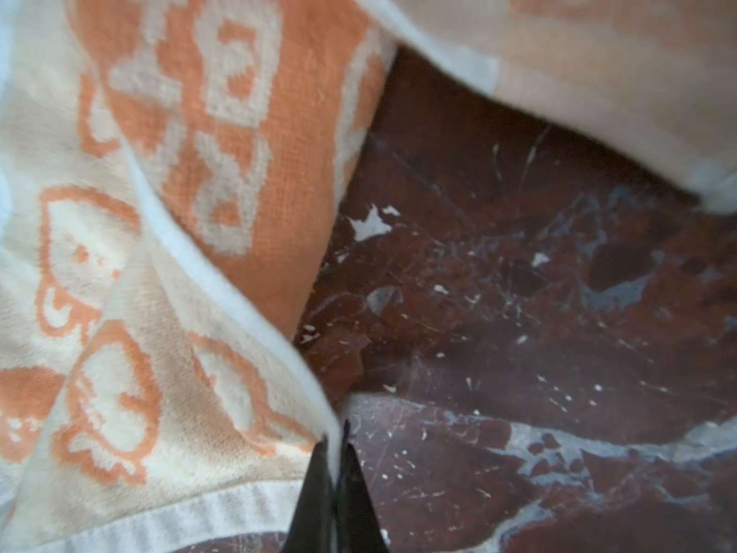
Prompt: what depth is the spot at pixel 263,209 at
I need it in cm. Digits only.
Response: 7.5

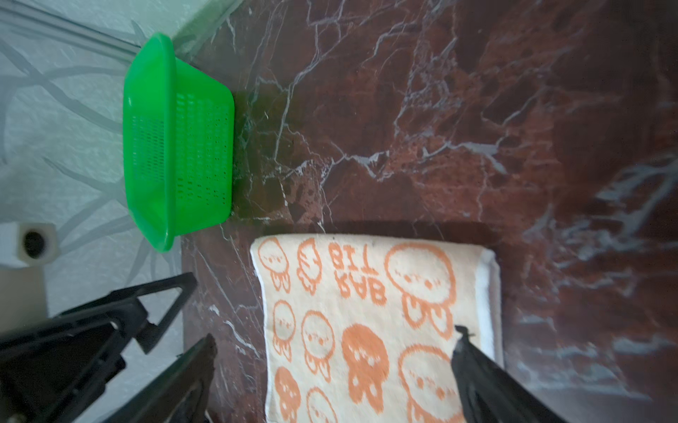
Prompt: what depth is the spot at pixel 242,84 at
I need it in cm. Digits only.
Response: 34.7

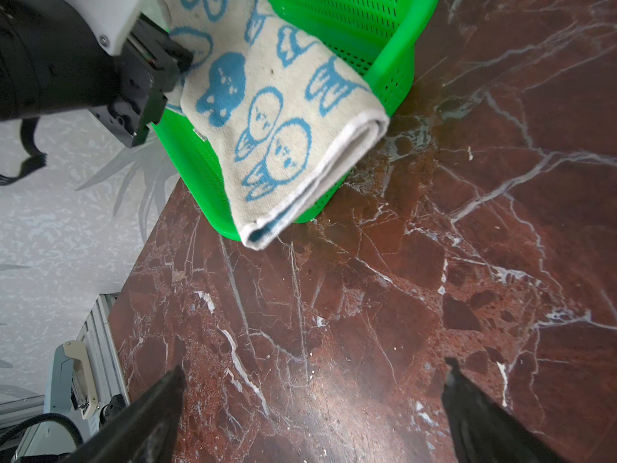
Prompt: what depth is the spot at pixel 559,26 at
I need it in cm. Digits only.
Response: 20.7

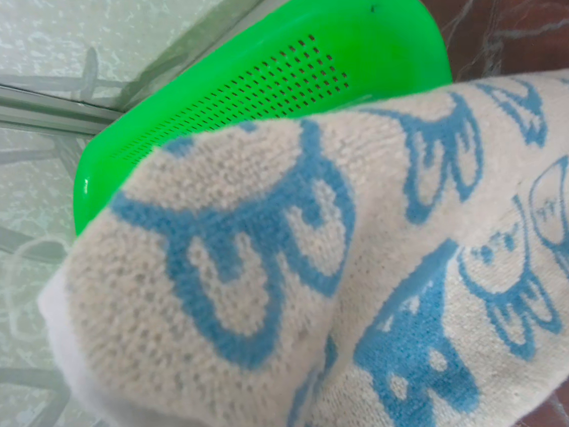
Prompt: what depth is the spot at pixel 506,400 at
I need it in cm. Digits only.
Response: 11.9

